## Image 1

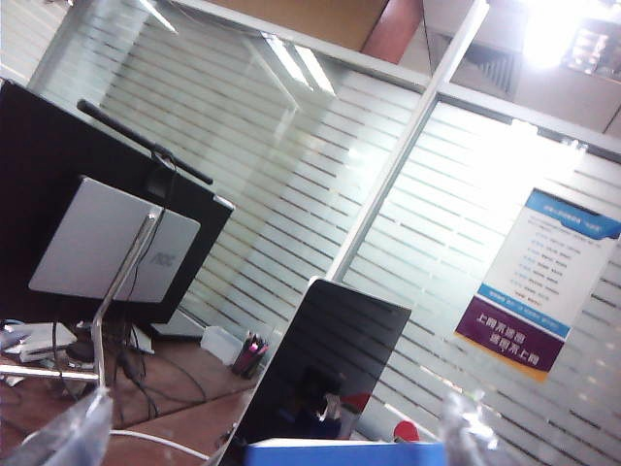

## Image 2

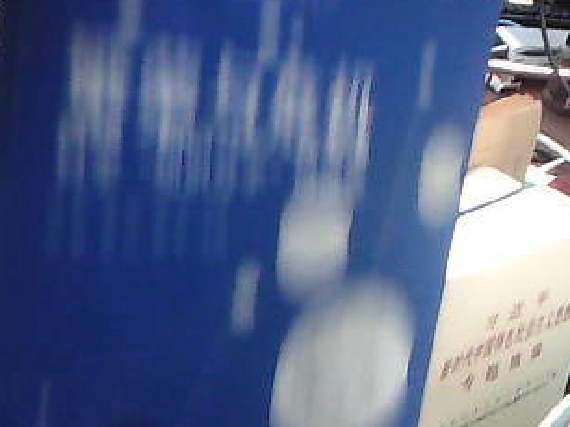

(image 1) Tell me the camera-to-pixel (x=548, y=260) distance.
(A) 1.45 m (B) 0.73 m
A
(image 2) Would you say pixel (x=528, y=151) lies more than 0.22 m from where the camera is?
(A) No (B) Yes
B
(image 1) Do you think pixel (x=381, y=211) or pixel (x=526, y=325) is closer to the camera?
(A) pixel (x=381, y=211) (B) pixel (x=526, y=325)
B
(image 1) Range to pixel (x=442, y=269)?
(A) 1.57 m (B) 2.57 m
A
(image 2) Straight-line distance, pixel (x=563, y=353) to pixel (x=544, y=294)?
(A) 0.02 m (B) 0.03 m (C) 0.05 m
C
